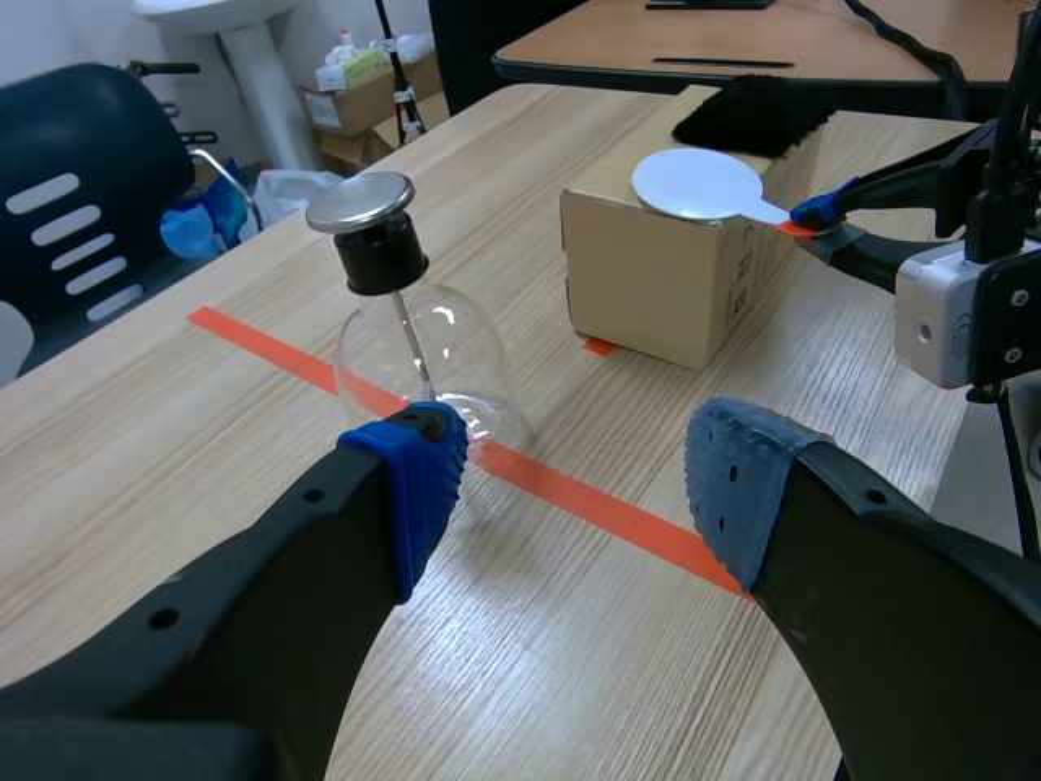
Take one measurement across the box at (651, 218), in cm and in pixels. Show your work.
Real size ≈ 13.2 cm
Opposite edges: (601, 156), (736, 323)
Size in pixels = √((736 - 601)² + (323 - 156)²) = 215 px
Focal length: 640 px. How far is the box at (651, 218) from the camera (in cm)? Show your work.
Depth = focal length · real size / size in pixels = 640 · 13.2 / 215 = 39.3 cm
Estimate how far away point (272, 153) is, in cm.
226.1
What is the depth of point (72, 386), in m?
0.472
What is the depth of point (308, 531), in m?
0.089
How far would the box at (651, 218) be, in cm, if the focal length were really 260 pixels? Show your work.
Depth = focal length · real size / size in pixels = 260 · 13.2 / 215 = 16.0 cm
